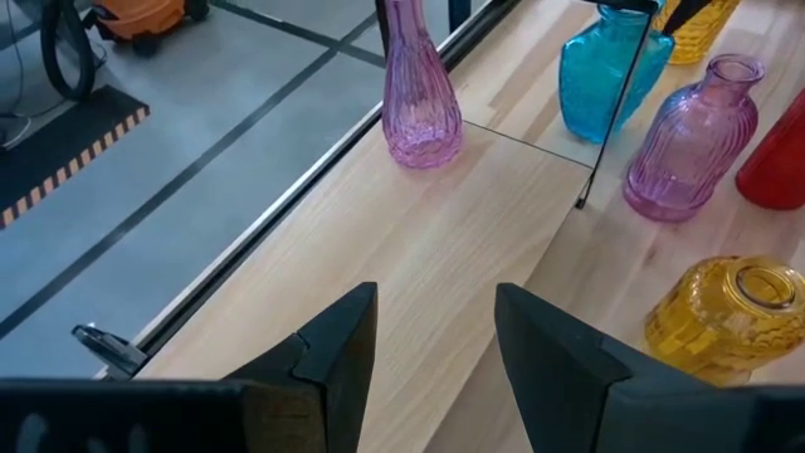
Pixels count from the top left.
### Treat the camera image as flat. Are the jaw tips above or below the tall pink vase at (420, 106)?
below

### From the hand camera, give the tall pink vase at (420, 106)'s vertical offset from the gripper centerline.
up: 1.5 inches

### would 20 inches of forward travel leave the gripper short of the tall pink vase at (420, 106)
no

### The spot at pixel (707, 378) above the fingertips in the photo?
no

